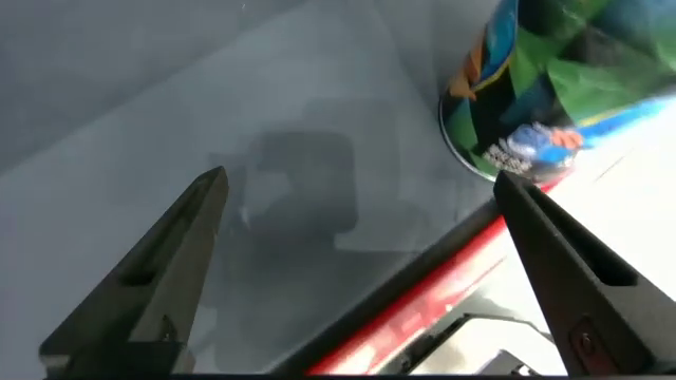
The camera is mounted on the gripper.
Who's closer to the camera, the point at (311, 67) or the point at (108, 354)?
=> the point at (108, 354)
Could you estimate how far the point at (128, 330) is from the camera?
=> 6.7 centimeters
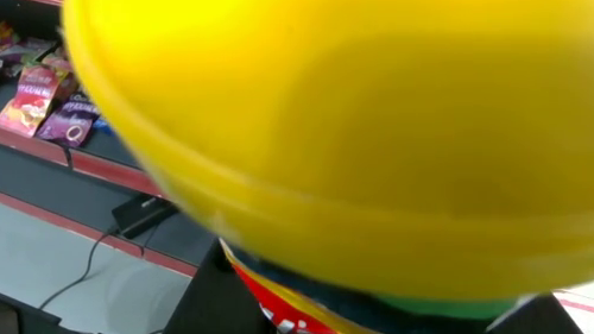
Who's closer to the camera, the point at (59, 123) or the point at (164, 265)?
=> the point at (59, 123)
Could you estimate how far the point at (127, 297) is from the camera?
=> 116.0 centimeters
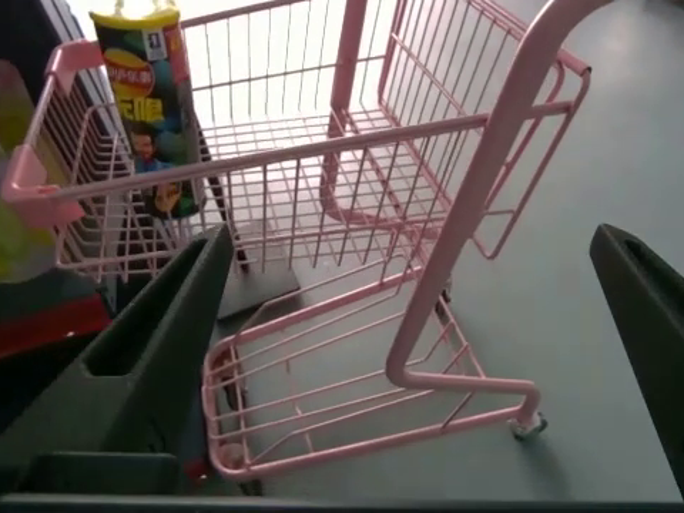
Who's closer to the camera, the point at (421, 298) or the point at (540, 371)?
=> the point at (421, 298)
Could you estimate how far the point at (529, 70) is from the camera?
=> 33.1 centimeters
